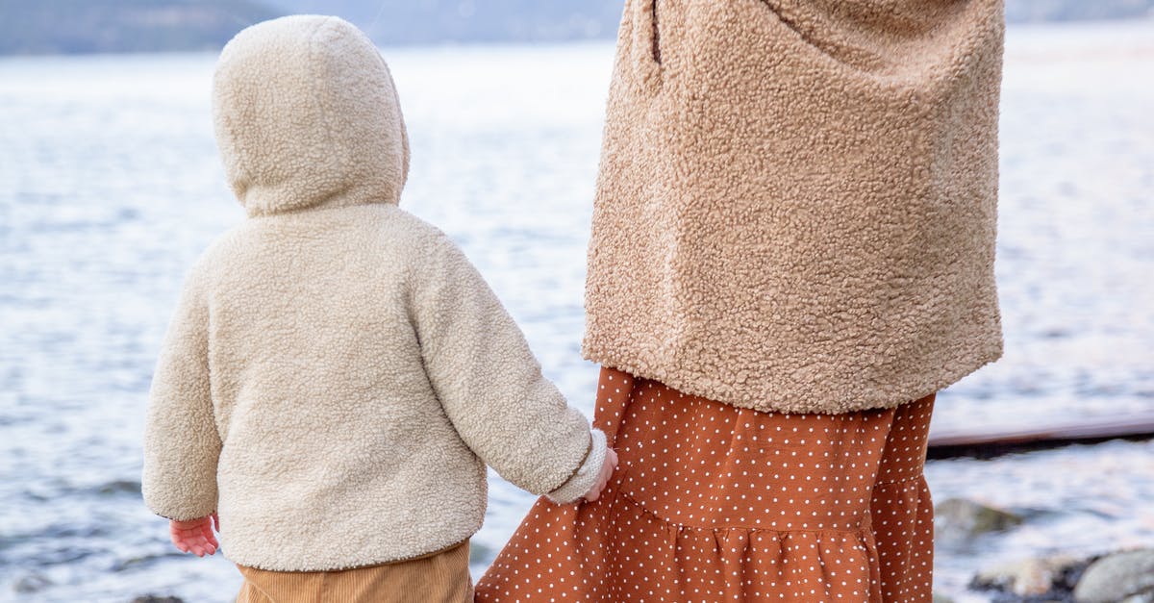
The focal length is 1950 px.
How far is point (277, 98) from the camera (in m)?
1.49
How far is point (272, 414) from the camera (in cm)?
152.8
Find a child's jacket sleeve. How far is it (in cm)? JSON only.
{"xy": [497, 381], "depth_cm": 154.4}
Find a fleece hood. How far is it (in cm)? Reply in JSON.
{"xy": [307, 116], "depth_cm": 149.3}
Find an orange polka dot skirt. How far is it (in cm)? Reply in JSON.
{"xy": [733, 507], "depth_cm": 164.3}
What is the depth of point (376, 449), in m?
1.52
